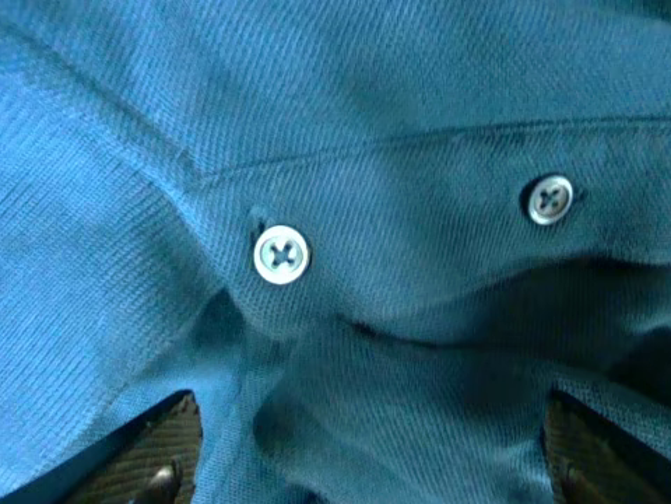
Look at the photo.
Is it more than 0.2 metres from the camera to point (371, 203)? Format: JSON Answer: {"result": false}
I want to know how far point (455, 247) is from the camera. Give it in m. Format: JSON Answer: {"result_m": 0.092}
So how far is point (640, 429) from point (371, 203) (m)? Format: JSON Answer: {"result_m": 0.071}
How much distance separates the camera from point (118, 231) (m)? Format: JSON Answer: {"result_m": 0.094}
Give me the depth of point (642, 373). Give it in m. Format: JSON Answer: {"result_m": 0.100}
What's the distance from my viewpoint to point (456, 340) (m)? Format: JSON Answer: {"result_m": 0.101}
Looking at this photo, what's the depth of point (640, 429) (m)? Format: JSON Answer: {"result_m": 0.086}
